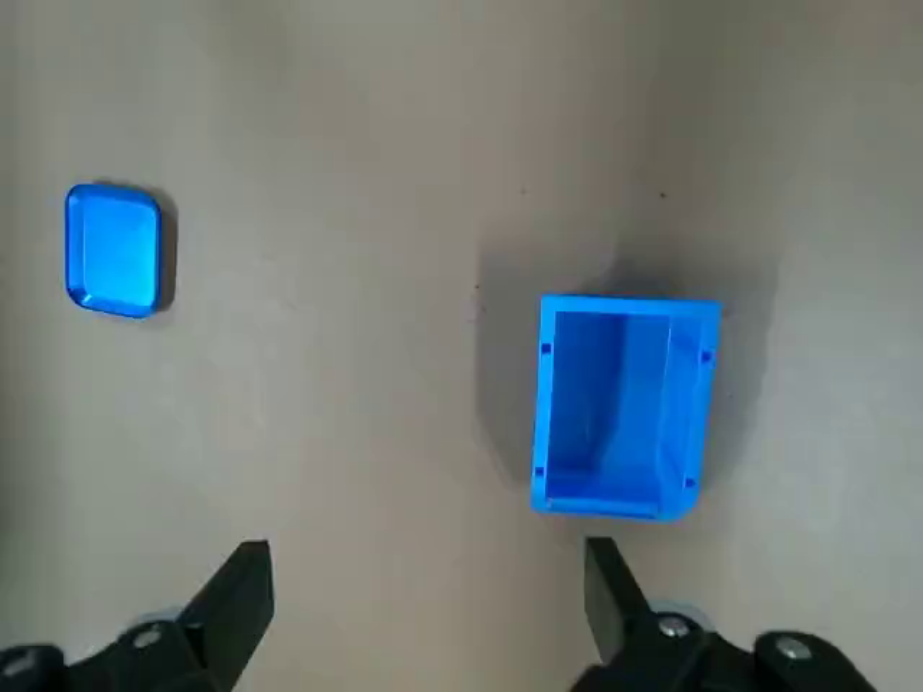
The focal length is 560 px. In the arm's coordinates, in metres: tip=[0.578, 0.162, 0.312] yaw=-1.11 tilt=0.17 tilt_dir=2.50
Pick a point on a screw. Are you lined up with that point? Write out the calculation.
Screw: at (789, 648)
Where the gripper would land: (511, 343)
Offset right in the image ≈ 0.071 m
Offset up in the image ≈ 0.017 m (measured parallel to the ground, though from here the point appears below the landing spot)
Image right, in the arm's axes = (cos(yaw), sin(yaw)) = (cos(-1.11), sin(-1.11)) = (0.445, -0.896)
Image up, in the arm's axes = (-sin(yaw), cos(yaw)) = (0.896, 0.445)
Move = offset right * image right + offset up * image up = 0.071 * (0.445, -0.896) + 0.017 * (0.896, 0.445) = (0.047, -0.056) m
Goal = tip + move = (0.578, 0.162) + (0.047, -0.056) = (0.625, 0.106) m
Distance to move = sqrt(0.047^2 + (-0.056)^2) = 0.073 m
Lined up (within 0.02 m)? 0.073 >= 0.02, so no
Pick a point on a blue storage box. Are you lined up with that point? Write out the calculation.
Blue storage box: at (626, 364)
Where the gripper would land: (511, 343)
Offset right in the image ≈ 0.091 m
Offset up in the image ≈ -0.014 m
Image right, in the arm's axes = (cos(yaw), sin(yaw)) = (cos(-1.11), sin(-1.11)) = (0.445, -0.896)
Image up, in the arm's axes = (-sin(yaw), cos(yaw)) = (0.896, 0.445)
Move = offset right * image right + offset up * image up = 0.091 * (0.445, -0.896) + (-0.014) * (0.896, 0.445) = (0.028, -0.088) m
Goal = tip + move = (0.578, 0.162) + (0.028, -0.088) = (0.606, 0.074) m
Distance to move = sqrt(0.028^2 + (-0.088)^2) = 0.092 m
Lined up (within 0.02 m)? 0.092 >= 0.02, so no
